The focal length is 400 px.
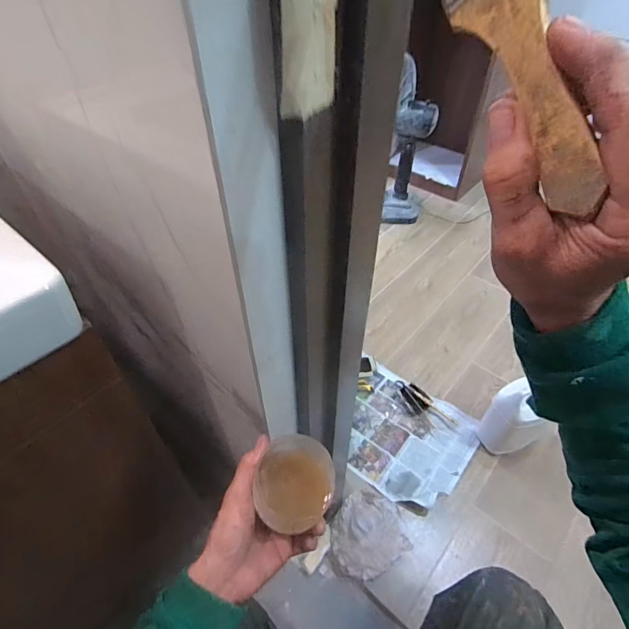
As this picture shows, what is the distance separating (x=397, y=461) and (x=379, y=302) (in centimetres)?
61.8

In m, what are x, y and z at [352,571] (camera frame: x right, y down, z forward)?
(0.085, 0.575, 0.891)

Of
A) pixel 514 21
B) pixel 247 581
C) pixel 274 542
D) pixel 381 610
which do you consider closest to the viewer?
pixel 514 21

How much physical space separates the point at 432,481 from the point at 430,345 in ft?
1.472

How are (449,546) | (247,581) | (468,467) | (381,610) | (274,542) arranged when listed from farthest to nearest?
(468,467), (449,546), (381,610), (274,542), (247,581)

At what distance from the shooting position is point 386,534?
95.1cm

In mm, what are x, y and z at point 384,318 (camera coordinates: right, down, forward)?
(258, 14, 1474)

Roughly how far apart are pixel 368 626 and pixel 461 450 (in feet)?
1.580

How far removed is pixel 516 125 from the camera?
16.7cm

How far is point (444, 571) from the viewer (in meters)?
0.919

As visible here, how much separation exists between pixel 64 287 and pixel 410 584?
0.937 metres

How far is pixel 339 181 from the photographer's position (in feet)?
1.062

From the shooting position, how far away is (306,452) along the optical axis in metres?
0.409

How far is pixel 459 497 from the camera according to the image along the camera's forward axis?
40.27 inches

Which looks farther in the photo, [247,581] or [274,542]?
[274,542]

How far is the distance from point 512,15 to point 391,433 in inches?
43.38

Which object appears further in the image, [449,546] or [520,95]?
[449,546]

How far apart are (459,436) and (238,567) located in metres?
0.910

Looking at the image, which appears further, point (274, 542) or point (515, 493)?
point (515, 493)

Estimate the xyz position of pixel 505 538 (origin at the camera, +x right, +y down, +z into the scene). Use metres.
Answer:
(0.463, 0.544, 0.970)

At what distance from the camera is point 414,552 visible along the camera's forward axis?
937 mm

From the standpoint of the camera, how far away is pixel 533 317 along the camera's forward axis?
0.232 meters

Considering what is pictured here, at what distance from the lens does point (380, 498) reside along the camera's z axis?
100.7 cm
